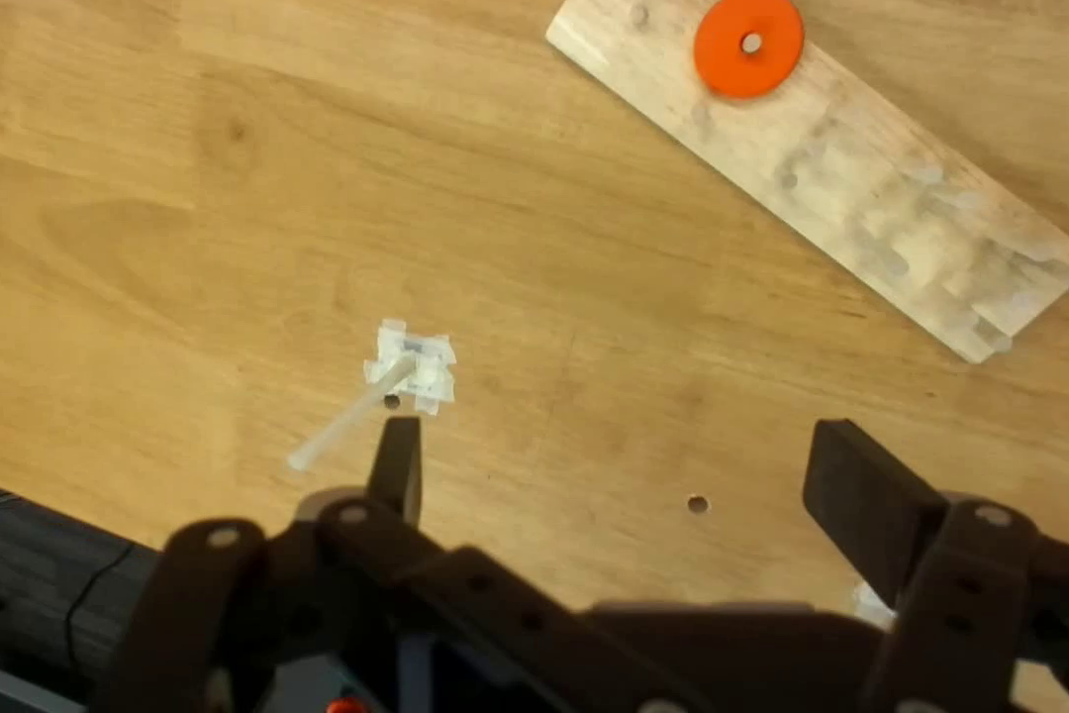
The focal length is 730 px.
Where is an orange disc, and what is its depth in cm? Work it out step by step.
Pixel: (748, 38)
Edges: (694, 49), (802, 49)
Apparent size = 802 − 694 = 108 px
True size ≈ 3.7 cm
Depth = focal length × true size / apparent size = 730 × 3.7 / 108 = 25.0 cm
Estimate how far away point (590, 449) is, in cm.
35.3
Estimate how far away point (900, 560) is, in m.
0.127
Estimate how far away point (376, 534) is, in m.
0.110
